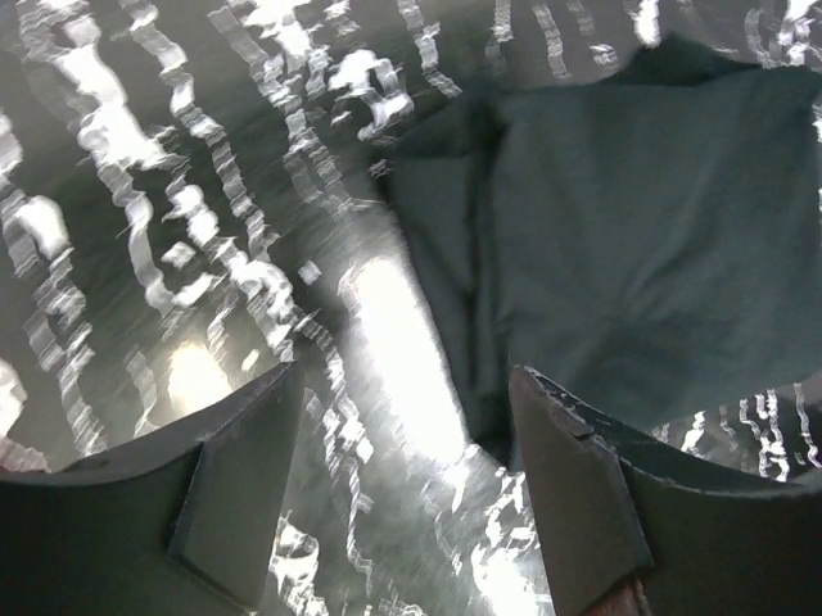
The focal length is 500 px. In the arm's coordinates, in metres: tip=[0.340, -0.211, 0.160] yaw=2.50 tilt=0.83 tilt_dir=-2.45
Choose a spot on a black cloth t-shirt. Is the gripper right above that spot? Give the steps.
Black cloth t-shirt: at (612, 234)
Where the gripper would land: (346, 328)
Error right in the image: about 0.152 m
Error up in the image: about 0.057 m
Image right, in the arm's axes = (cos(yaw), sin(yaw)) = (cos(2.50), sin(2.50)) = (-0.801, 0.598)
Image up, in the arm's axes = (-sin(yaw), cos(yaw)) = (-0.598, -0.801)
Move = error right * image right + error up * image up = 0.152 * (-0.801, 0.598) + 0.057 * (-0.598, -0.801) = (-0.156, 0.045) m
Goal = tip + move = (0.340, -0.211) + (-0.156, 0.045) = (0.184, -0.166) m
Length of the move = sqrt((-0.156)^2 + 0.045^2) = 0.162 m
Lined up (within 0.02 m)? 0.162 >= 0.02, so no
